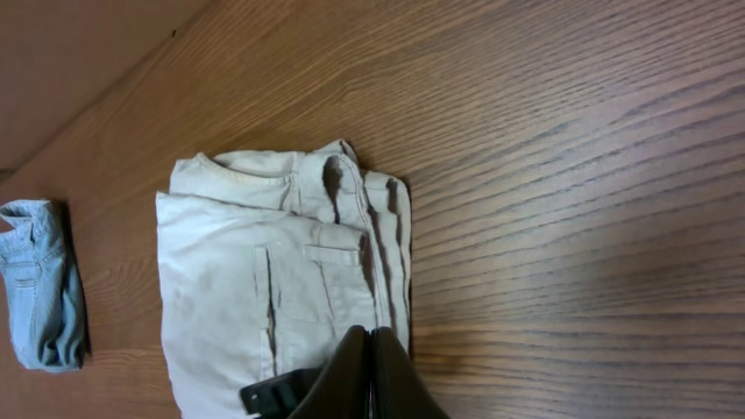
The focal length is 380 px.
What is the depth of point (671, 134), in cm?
21.1
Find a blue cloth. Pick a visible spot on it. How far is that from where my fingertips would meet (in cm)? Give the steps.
Where the fingertips would meet: at (368, 346), depth ≈ 9.5 cm
Blue cloth: at (37, 261), depth ≈ 61.1 cm
Forward = object depth - fingertip depth = 61.1 - 9.5 = 51.6 cm
Right of the fingertips ≈ -54.1 cm
Down from the fingertips ≈ 5.2 cm
Distance = √(forward² + right² + down²) = √(51.6² + (-54.1)² + 5.2²) = 74.9 cm
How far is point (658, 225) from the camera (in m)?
0.216
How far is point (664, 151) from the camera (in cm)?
21.3
